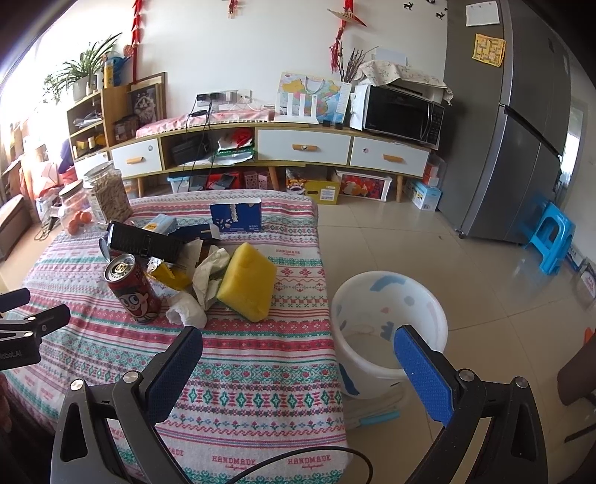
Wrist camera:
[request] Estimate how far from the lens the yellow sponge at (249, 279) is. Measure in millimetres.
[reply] 263 millimetres
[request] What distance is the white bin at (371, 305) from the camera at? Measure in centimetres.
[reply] 41.6 centimetres
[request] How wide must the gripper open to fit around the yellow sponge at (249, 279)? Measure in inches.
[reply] 2.5 inches
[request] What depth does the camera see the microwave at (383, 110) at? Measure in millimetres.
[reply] 887 millimetres
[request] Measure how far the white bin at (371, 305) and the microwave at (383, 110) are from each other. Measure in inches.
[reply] 39.0 inches
